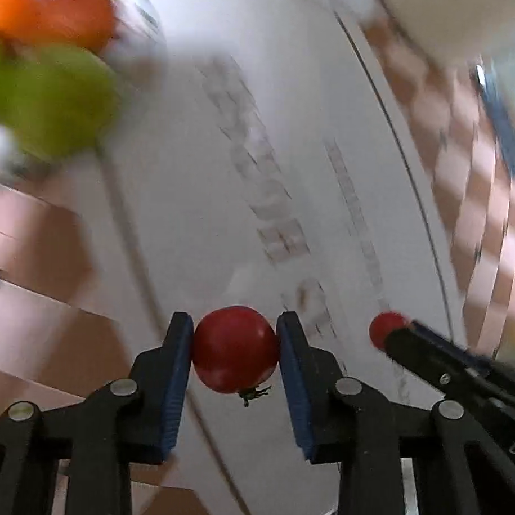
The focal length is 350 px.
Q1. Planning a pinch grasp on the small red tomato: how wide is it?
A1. The estimated width of the small red tomato is 3.1 cm.

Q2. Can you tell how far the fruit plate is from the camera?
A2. The fruit plate has a depth from the camera of 20.4 cm.

